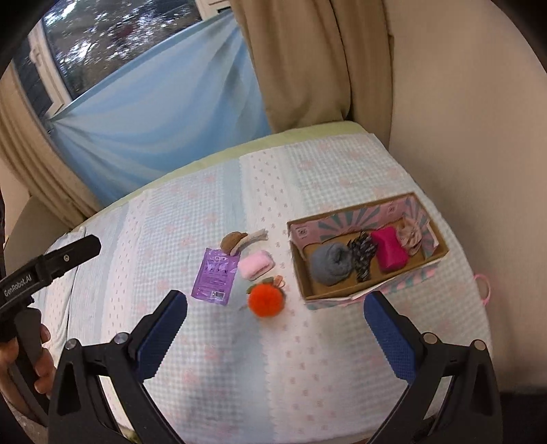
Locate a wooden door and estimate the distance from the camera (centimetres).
This image doesn't seem to have a wooden door in it.
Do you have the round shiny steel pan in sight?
No
